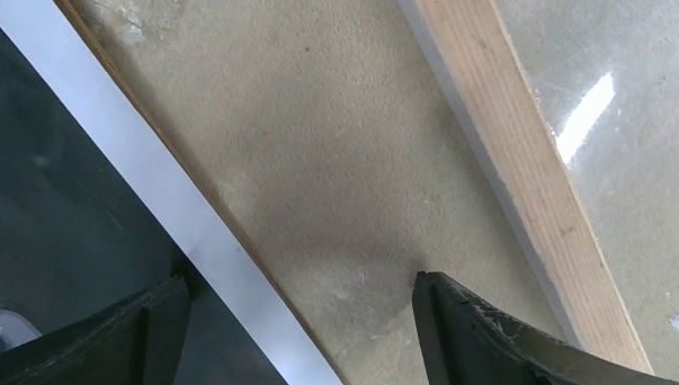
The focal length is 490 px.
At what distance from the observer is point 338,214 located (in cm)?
14.4

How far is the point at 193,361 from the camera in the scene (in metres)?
0.160

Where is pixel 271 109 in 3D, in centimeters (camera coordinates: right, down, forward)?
(-1.9, -2.3, 13.2)

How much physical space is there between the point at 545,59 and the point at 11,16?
5.42 inches

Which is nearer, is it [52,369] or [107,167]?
[52,369]

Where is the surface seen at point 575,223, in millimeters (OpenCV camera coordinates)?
(68, 9, 141)

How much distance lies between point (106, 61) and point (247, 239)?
62mm

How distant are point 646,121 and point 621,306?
2.27 inches

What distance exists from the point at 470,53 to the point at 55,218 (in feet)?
0.411

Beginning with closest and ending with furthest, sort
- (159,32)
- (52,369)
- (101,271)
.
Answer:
1. (52,369)
2. (159,32)
3. (101,271)

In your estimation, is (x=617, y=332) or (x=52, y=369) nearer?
(x=52, y=369)

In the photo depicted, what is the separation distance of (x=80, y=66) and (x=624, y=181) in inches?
6.11

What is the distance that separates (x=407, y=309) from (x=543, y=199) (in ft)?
0.177

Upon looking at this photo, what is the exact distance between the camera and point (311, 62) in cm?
12.8

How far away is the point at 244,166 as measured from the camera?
0.452 ft

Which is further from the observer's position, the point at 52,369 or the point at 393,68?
the point at 393,68

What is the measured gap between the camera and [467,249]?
0.150m

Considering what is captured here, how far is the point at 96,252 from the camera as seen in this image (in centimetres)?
14.4

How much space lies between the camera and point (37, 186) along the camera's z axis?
135mm

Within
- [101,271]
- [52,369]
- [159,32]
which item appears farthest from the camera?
[101,271]

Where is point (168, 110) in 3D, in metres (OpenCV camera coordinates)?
(-0.047, -0.022, 0.131)

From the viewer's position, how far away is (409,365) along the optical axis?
16.5cm

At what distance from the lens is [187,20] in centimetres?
12.3
